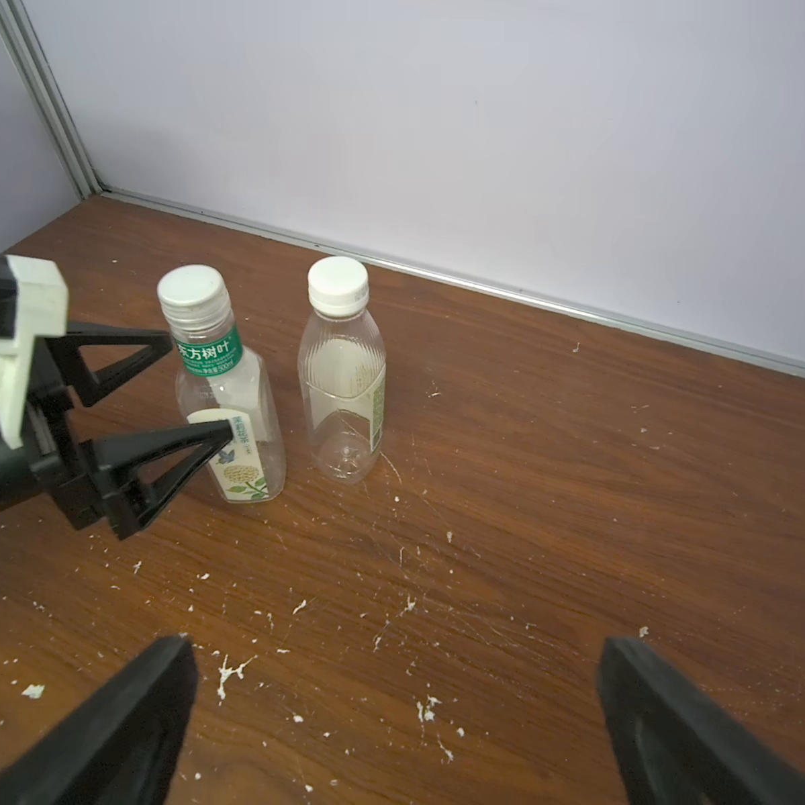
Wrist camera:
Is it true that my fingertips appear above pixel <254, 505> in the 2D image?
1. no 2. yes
1. no
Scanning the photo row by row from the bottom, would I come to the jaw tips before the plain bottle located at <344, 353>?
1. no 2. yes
2. yes
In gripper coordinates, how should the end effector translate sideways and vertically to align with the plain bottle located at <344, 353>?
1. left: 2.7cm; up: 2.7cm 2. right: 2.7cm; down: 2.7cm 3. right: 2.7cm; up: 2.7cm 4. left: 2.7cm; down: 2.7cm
4. left: 2.7cm; down: 2.7cm
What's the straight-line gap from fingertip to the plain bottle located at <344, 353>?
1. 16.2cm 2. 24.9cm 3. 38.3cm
2. 24.9cm
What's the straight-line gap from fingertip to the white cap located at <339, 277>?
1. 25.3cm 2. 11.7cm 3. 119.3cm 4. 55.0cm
1. 25.3cm
